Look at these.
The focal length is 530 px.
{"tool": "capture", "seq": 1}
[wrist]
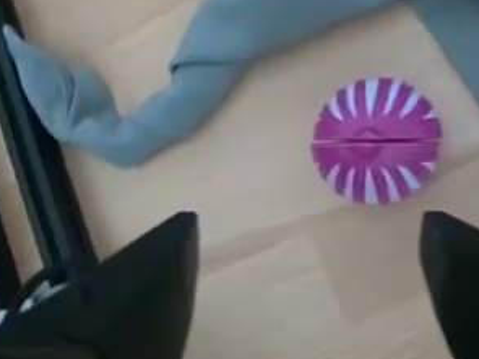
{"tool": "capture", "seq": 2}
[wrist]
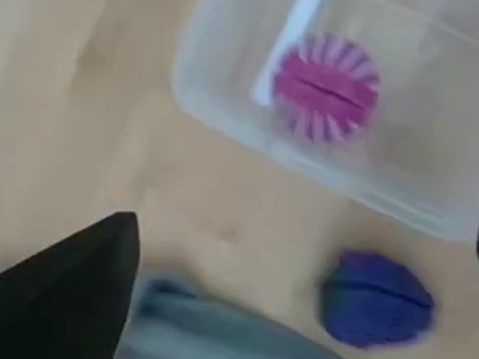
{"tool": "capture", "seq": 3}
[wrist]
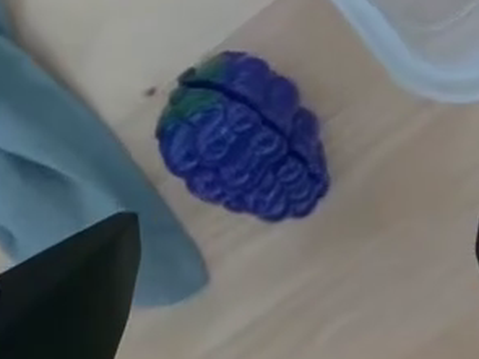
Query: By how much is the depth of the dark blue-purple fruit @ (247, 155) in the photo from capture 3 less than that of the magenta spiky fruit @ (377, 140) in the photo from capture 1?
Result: 5.2 centimetres
